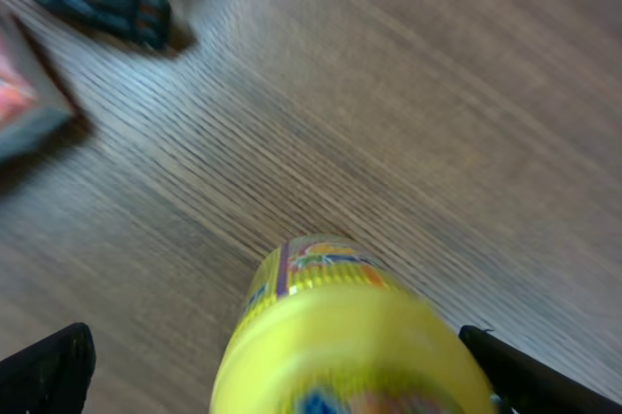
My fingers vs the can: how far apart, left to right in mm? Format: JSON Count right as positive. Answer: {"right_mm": 12}
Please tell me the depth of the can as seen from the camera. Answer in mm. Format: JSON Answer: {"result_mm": 64}
